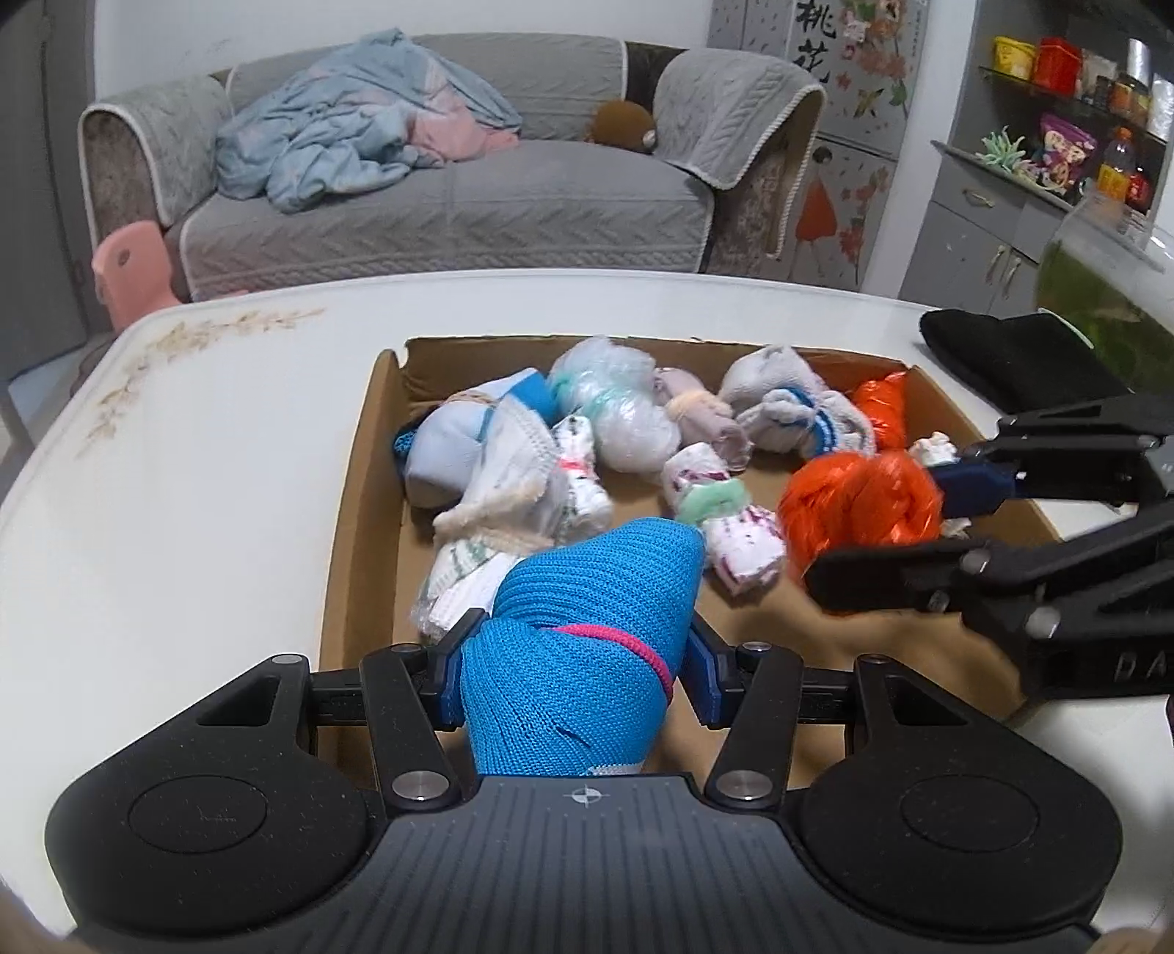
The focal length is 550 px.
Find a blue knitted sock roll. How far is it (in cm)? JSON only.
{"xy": [588, 610], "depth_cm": 12.1}
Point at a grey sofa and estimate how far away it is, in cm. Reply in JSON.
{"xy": [456, 191], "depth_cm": 97.1}
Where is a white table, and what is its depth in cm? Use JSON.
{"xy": [184, 470], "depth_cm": 25.1}
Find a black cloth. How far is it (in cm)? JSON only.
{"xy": [1013, 360], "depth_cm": 36.4}
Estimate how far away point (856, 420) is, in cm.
25.9
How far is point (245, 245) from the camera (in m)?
0.861
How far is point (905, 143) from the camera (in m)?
1.206
